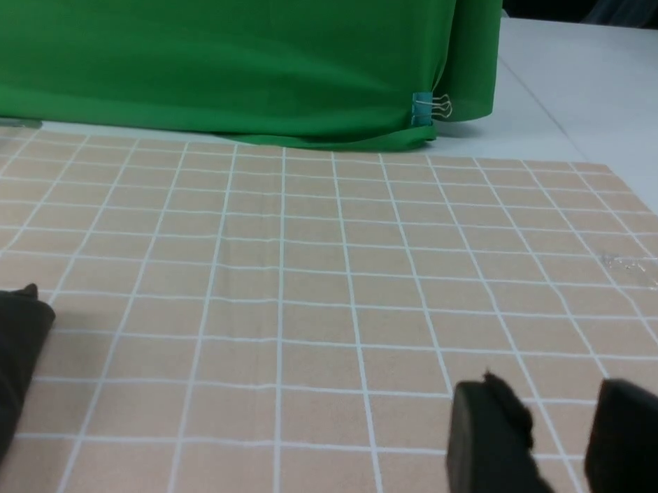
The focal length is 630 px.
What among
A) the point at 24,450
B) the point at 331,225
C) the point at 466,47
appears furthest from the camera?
the point at 466,47

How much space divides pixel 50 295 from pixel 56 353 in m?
0.057

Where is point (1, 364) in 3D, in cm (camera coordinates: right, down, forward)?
(-15.5, 5.6, 29.7)

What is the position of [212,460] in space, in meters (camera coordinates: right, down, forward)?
(-0.054, 0.100, 0.293)

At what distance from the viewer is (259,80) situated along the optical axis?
2.032ft

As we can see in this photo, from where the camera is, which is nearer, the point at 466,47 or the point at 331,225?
the point at 331,225

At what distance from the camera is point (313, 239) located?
1.548 feet

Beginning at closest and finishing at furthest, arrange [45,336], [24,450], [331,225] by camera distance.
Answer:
1. [24,450]
2. [45,336]
3. [331,225]

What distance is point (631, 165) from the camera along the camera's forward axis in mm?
639

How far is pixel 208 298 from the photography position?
0.399m

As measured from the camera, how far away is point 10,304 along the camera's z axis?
32.9 cm

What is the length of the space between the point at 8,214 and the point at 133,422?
23.9cm

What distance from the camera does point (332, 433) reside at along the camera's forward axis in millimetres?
313

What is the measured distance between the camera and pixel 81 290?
1.299 ft

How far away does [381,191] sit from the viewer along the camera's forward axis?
1.809ft

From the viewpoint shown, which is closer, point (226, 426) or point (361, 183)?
point (226, 426)

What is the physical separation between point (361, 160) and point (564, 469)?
36.4 cm

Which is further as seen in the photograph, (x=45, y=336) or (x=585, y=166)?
(x=585, y=166)

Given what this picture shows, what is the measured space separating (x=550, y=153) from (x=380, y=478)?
0.456 meters

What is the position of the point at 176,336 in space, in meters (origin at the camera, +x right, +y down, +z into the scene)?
(-0.089, 0.052, 0.366)

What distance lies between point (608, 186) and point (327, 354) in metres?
0.366

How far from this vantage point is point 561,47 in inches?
40.66

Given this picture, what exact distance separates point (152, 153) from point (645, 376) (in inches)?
16.98
